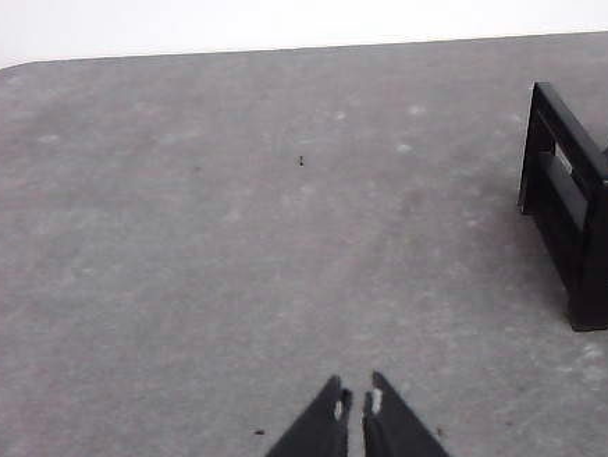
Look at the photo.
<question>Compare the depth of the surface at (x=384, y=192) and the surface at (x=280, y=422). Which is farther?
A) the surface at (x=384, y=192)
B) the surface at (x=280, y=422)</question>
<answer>A</answer>
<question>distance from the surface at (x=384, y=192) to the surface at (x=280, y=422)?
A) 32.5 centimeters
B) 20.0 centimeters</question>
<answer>B</answer>
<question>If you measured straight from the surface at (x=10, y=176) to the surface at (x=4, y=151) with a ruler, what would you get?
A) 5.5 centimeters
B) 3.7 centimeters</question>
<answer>A</answer>
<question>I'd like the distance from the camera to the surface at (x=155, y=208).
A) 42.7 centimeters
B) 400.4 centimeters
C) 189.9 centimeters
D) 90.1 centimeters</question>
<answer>A</answer>
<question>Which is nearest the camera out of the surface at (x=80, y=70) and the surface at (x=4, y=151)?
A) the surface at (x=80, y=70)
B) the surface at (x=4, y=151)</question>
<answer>B</answer>
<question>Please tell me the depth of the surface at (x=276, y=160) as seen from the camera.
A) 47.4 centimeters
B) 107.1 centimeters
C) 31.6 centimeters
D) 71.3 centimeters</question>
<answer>A</answer>
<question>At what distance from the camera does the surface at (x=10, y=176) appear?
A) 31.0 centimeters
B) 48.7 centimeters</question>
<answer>B</answer>
